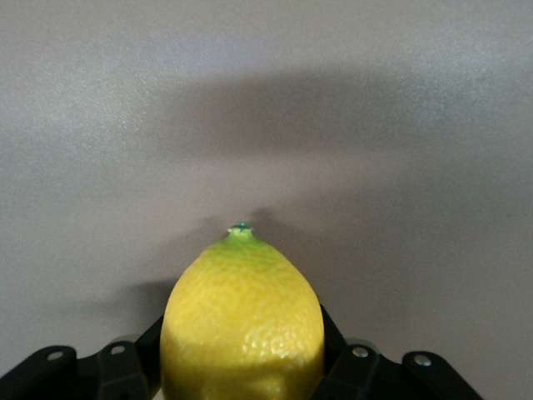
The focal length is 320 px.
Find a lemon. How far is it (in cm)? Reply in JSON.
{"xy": [243, 328], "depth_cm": 9.8}
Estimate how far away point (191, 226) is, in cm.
14.2
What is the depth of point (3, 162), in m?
0.130
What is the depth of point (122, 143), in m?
0.132
